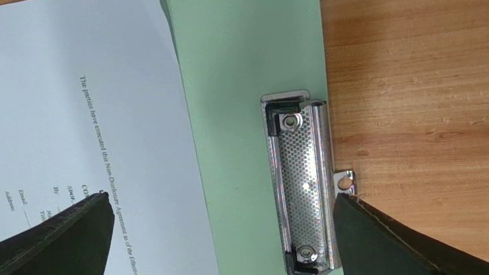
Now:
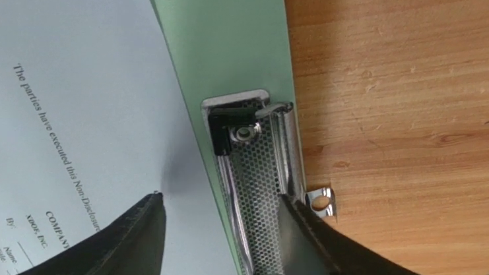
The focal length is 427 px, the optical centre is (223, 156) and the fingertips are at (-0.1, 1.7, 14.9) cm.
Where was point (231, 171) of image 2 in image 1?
[279, 151]
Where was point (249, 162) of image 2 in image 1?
[292, 145]
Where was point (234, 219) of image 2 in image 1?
[275, 189]
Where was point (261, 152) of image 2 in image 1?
[302, 138]
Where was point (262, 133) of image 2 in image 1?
[303, 123]
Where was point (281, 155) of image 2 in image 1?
[316, 142]
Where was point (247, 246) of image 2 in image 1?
[287, 216]
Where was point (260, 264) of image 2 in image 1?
[296, 235]
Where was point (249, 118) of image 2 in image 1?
[294, 109]
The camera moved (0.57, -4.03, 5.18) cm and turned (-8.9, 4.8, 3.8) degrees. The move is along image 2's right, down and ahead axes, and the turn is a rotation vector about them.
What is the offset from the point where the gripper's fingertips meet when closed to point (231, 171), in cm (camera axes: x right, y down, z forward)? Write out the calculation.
In image 1: (279, 151)
Lens distortion: small
With the camera's turn undone = (279, 151) rotated by (8.9, -4.8, -3.8) degrees = (241, 82)
Disparity in y = 82 - 171 = -89 px
Pixels from centre = 82 - 156 = -74 px
Depth = (focal length * move down - pixels from centre * move ahead) / disparity = (427 * (-4.03) - (-74) * 5.18) / (-89) = (-1720.81 - (-383.32)) / (-89) = -1337.49 / (-89) = 15.0 cm
Right of the camera = (x - centre x) * depth / focal length = (231 - 223) * 15.0 / 427 = 0.3 cm
Down from the camera = (y - centre y) * depth / focal length = (171 - 156) * 15.0 / 427 = 0.5 cm
Offset = (right, down, depth) - fingertips = (0.3, 0.5, 15.0) - (-0.1, 1.7, 14.9) = (0.4, -1.2, 0.1) cm
Between the fingers? maybe
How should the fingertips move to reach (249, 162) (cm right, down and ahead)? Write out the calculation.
In image 1: (292, 145)
Lens distortion: small
With the camera's turn undone = (292, 145) rotated by (8.9, -4.8, -3.8) degrees = (253, 75)
Disparity in y = 75 - 162 = -87 px
Pixels from centre = 75 - 156 = -81 px
Depth = (focal length * move down - pixels from centre * move ahead) / disparity = (427 * (-4.03) - (-81) * 5.18) / (-87) = (-1720.81 - (-419.58)) / (-87) = -1301.23 / (-87) = 15.0 cm
Right of the camera = (x - centre x) * depth / focal length = (249 - 223) * 15.0 / 427 = 0.9 cm
Down from the camera = (y - centre y) * depth / focal length = (162 - 156) * 15.0 / 427 = 0.2 cm
Offset = (right, down, depth) - fingertips = (0.9, 0.2, 15.0) - (-0.1, 1.7, 14.9) = (1.0, -1.5, 0.1) cm
Between the fingers? maybe
